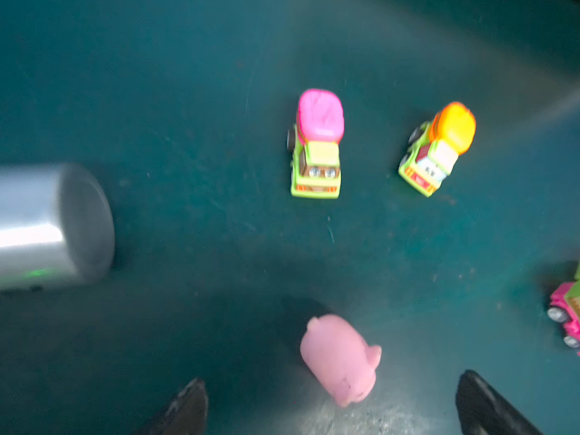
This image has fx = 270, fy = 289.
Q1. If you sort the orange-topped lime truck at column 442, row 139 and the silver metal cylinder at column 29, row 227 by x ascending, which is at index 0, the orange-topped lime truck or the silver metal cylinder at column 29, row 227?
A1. the silver metal cylinder

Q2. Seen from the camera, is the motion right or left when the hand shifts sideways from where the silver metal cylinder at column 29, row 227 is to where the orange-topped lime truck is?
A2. right

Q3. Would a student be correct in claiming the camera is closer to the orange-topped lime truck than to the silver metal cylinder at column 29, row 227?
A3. no

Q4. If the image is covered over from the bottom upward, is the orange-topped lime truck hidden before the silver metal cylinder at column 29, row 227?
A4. no

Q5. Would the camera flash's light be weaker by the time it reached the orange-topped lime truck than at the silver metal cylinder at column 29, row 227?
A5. yes

